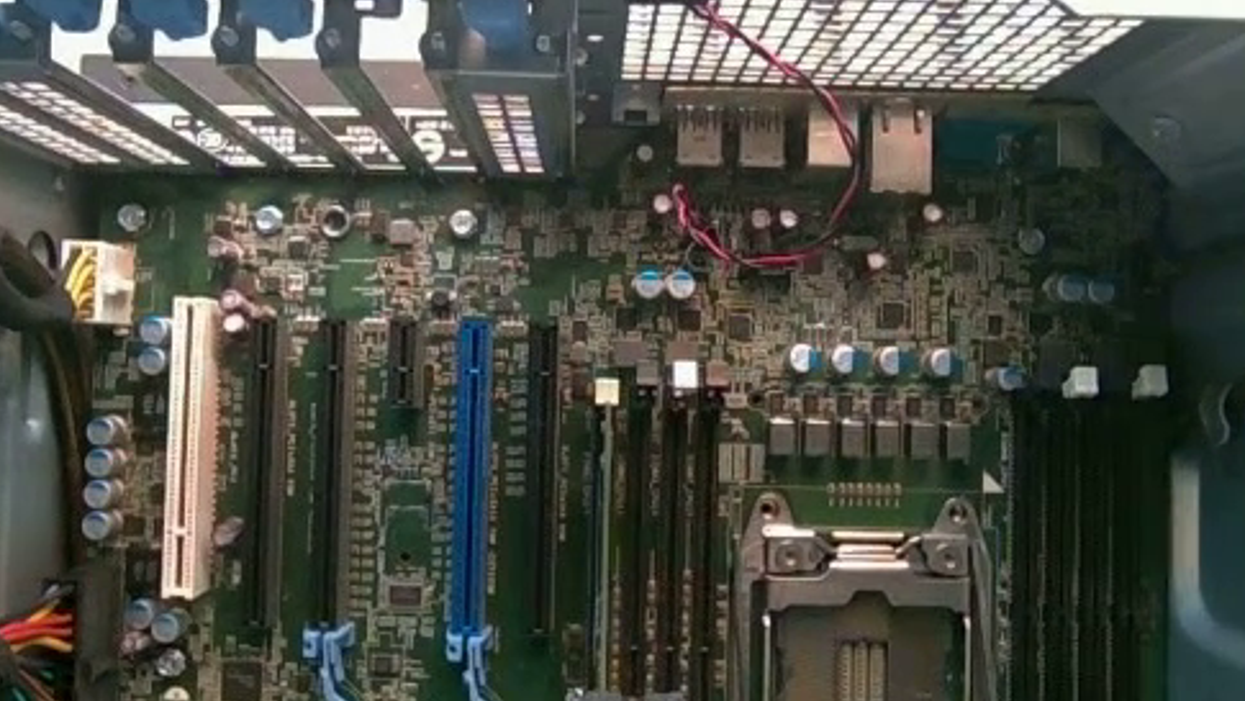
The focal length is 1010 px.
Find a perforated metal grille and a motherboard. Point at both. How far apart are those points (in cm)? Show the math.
Perforated metal grille: at (861, 32), depth ≈ 22.9 cm
Motherboard: at (458, 460), depth ≈ 29.5 cm
Gap across the image ≈ 14.5 cm
Depth gap = 29.5 − 22.9 = 6.6 cm
Straight-line distance = √(gap across the image² + depth gap²) = √(14.5² + 6.6²) = 15.9 cm
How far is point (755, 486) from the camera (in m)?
0.30
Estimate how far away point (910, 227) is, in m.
0.31
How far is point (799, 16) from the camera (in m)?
0.22
